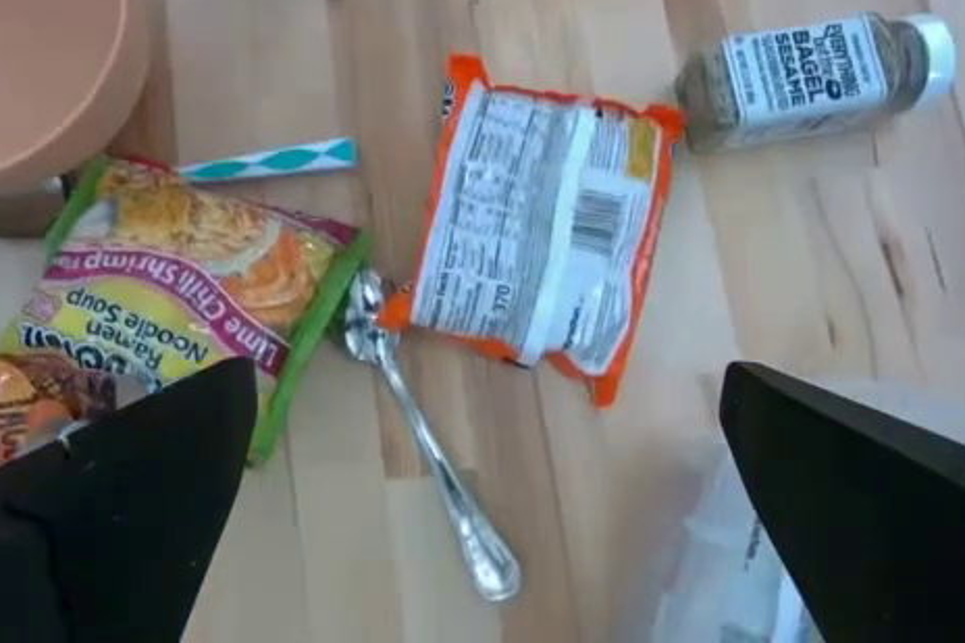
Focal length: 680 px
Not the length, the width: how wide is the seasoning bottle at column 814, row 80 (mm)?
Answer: 49 millimeters
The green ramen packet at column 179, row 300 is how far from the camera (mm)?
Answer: 294 millimeters
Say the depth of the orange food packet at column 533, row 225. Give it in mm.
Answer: 301 millimeters
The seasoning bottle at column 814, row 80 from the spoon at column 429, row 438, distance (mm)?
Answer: 236 millimeters
